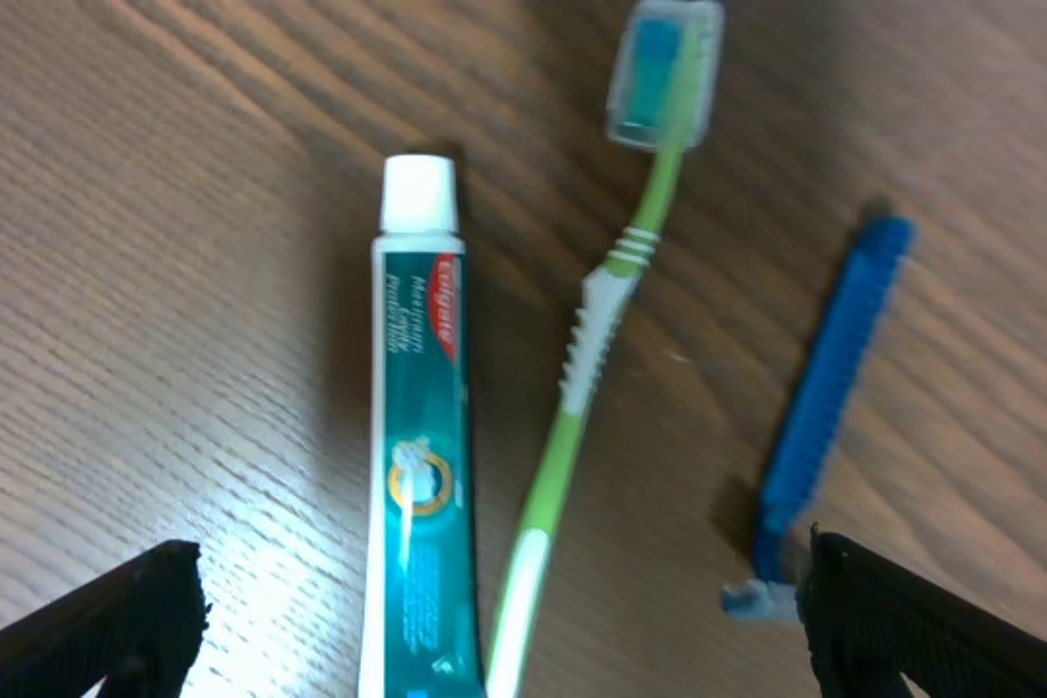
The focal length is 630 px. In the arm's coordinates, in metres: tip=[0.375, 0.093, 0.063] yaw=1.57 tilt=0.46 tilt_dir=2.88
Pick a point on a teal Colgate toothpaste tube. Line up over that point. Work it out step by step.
Teal Colgate toothpaste tube: at (417, 652)
Where the gripper would land: (456, 486)
Error right in the image ≈ -0.009 m
Error up in the image ≈ -0.044 m
Image right, in the arm's axes = (cos(yaw), sin(yaw)) = (cos(1.57), sin(1.57)) = (0.001, 1.000)
Image up, in the arm's axes = (-sin(yaw), cos(yaw)) = (-1.000, 0.001)
Move = error right × image right + error up × image up = -0.009 × (0.001, 1.000) + (-0.044) × (-1.000, 0.001) = (0.044, -0.009) m
Target = tip + move = (0.375, 0.093) + (0.044, -0.009) = (0.419, 0.084) m
Length of the move = √(0.044² + (-0.009)²) = 0.045 m
Lined up already (within 0.02 m)? 0.045 ≥ 0.02, so no
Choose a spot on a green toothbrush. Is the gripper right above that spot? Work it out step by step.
Green toothbrush: at (603, 282)
Where the gripper would land: (456, 486)
Error right in the image ≈ 0.037 m
Error up in the image ≈ 0.051 m
Image right, in the arm's axes = (cos(yaw), sin(yaw)) = (cos(1.57), sin(1.57)) = (0.001, 1.000)
Image up, in the arm's axes = (-sin(yaw), cos(yaw)) = (-1.000, 0.001)
Move = error right × image right + error up × image up = 0.037 × (0.001, 1.000) + 0.051 × (-1.000, 0.001) = (-0.051, 0.037) m
Target = tip + move = (0.375, 0.093) + (-0.051, 0.037) = (0.324, 0.130) m
Length of the move = √((-0.051)² + 0.037²) = 0.063 m
Lined up (within 0.02 m)? 0.063 ≥ 0.02, so no
